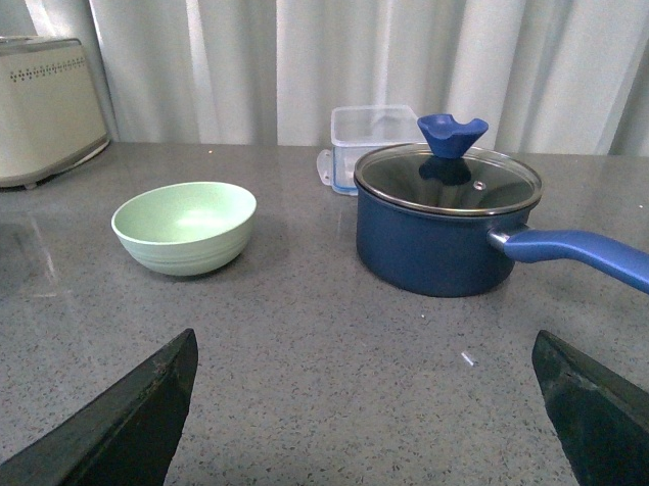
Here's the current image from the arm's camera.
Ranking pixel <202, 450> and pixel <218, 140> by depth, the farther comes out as pixel <218, 140>.
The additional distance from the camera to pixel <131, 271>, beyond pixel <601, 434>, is 326 mm.
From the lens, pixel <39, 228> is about 483 mm away.
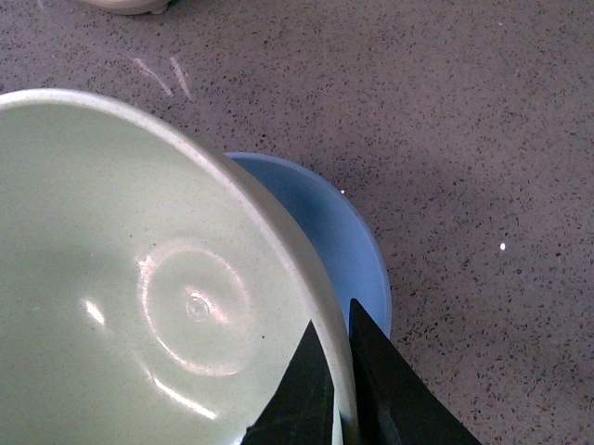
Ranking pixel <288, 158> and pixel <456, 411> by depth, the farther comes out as pixel <288, 158>.
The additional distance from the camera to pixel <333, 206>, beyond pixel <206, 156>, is 91 mm.
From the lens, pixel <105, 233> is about 134 mm away.
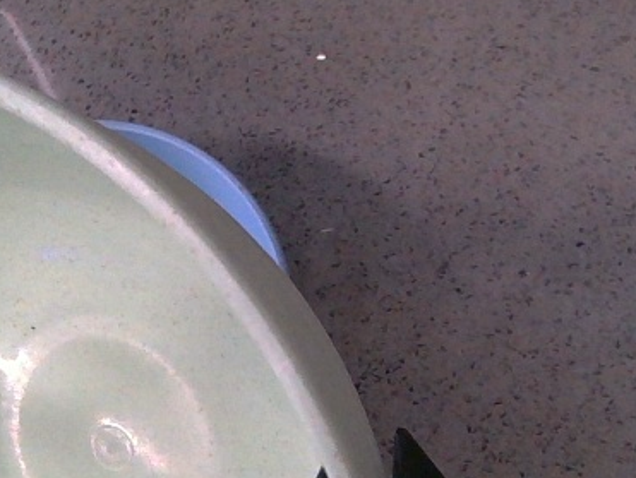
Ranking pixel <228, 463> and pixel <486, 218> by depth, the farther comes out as pixel <486, 218>.
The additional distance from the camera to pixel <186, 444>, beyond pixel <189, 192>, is 55 mm.
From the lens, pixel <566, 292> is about 259 mm away.
